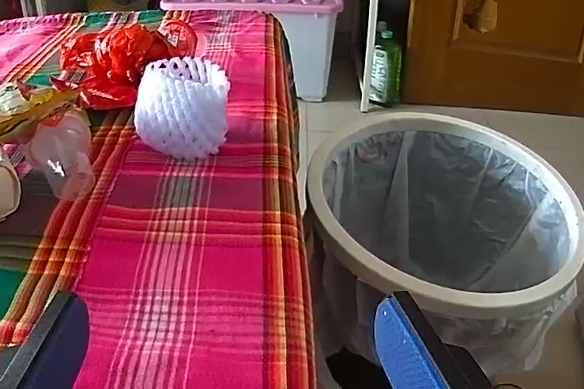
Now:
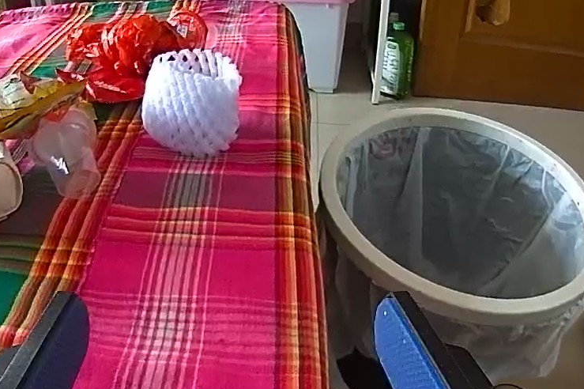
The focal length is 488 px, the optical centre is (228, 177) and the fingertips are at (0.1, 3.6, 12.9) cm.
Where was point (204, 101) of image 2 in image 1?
[194, 107]
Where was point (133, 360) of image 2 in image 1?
[129, 350]
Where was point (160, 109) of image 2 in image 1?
[152, 114]
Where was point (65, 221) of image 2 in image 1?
[62, 222]
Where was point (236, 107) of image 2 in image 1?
[225, 113]
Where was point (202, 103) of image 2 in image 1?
[193, 108]
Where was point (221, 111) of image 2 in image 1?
[211, 117]
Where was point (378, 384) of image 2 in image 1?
[372, 383]
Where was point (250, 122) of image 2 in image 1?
[238, 127]
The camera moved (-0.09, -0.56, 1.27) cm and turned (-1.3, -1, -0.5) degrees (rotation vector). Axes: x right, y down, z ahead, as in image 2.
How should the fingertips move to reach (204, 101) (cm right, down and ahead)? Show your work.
Match in image 1: (194, 107)
Lens distortion: small
Corrected for the turn = (194, 107) rotated by (1.3, 1, 0.5) degrees = (203, 95)
Disparity in y = 95 - 101 = -6 px, too small to triangulate
Estimated depth ~ 29.7 cm
Right of the camera = (x - centre x) * depth / focal length = (204 - 228) * 29.7 / 488 = -1.5 cm
Down from the camera = (y - centre y) * depth / focal length = (101 - 177) * 29.7 / 488 = -4.6 cm
Offset = (right, down, depth) - fingertips = (-1.5, -4.6, 29.7) - (0.1, 3.6, 12.9) = (-1.6, -8.2, 16.8) cm
Would closing now pinch that exact spot? no
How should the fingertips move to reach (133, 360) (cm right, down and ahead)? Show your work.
Match in image 1: (129, 350)
Lens distortion: noticeable, but triangulation still works here
Corrected for the turn = (129, 350) rotated by (1.3, 1, 0.5) degrees = (137, 336)
Disparity in y = 336 - 360 = -24 px
Pixels from centre = 336 - 177 = 159 px
Depth = (focal length * move down - pixels from centre * move ahead) / disparity = (488 * (-0.56) - 159 * 1.27) / (-24) = (-273.28 - 201.93) / (-24) = -475.21 / (-24) = 19.8 cm
Right of the camera ~ -4.1 cm
Down from the camera ~ 7.9 cm
Offset = (right, down, depth) - fingertips = (-4.1, 7.9, 19.8) - (0.1, 3.6, 12.9) = (-4.2, 4.3, 6.9) cm
Would closing now pinch that exact spot? no
